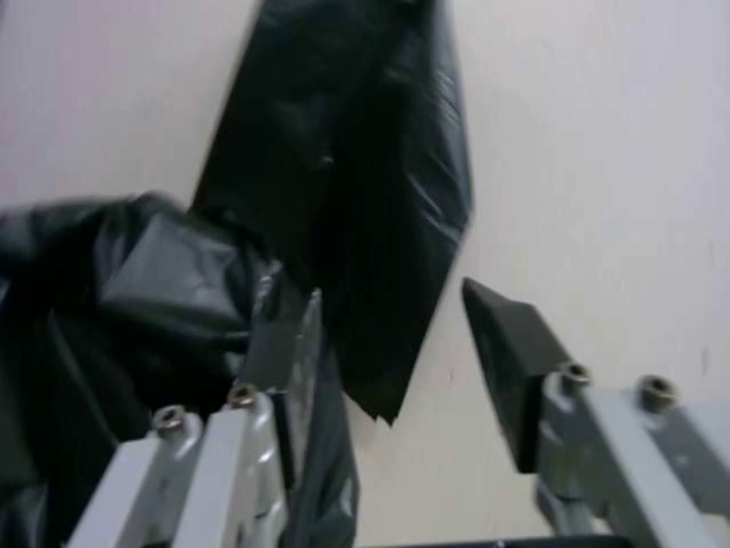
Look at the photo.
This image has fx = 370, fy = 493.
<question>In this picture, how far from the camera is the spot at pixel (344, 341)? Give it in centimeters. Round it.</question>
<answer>42 centimeters</answer>
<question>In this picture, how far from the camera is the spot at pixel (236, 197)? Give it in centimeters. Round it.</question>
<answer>40 centimeters</answer>
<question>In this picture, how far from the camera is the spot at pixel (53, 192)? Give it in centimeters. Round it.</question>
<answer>56 centimeters</answer>
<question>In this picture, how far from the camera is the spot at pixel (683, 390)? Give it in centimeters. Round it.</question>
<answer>37 centimeters</answer>
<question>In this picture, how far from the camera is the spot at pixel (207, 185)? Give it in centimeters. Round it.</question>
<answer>39 centimeters</answer>
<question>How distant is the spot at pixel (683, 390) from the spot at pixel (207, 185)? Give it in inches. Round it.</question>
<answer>20 inches</answer>
